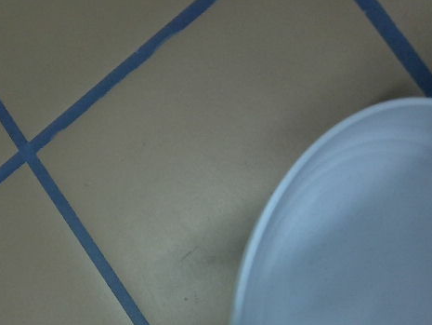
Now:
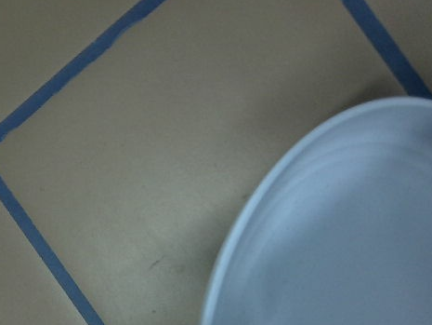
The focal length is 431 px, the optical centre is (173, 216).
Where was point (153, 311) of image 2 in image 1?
[185, 298]
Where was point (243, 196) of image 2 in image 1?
[271, 192]
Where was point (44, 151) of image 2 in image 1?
[88, 150]
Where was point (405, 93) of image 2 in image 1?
[423, 95]
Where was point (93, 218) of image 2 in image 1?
[131, 211]
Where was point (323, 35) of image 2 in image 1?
[347, 44]
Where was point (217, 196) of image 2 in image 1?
[247, 192]
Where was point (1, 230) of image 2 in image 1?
[47, 222]
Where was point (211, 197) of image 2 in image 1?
[241, 193]
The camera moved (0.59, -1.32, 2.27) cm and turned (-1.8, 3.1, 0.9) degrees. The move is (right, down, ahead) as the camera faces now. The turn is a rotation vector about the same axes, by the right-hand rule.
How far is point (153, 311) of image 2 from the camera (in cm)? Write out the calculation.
Match in image 1: (185, 298)
Lens distortion: small
Corrected for the turn = (185, 298) rotated by (1.8, -3.1, -0.9) degrees = (163, 284)
Parallax in y = 284 − 311 = -27 px
Pixels from centre = 284 − 216 = 68 px
Depth = (focal length × move down − pixels from centre × move ahead) / parallax = (431 × (-1.32) − 68 × 2.27) / (-27) = (-568.92 − 154.36) / (-27) = -723.28 / (-27) = 26.8 cm
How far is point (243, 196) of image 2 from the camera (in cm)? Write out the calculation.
Match in image 1: (271, 192)
Lens distortion: small
Corrected for the turn = (271, 192) rotated by (1.8, -3.1, -0.9) degrees = (246, 177)
Parallax in y = 177 − 196 = -19 px
Pixels from centre = 177 − 216 = -39 px
Depth = (focal length × move down − pixels from centre × move ahead) / parallax = (431 × (-1.32) − (-39) × 2.27) / (-19) = (-568.92 − (-88.53)) / (-19) = -480.39 / (-19) = 25.3 cm
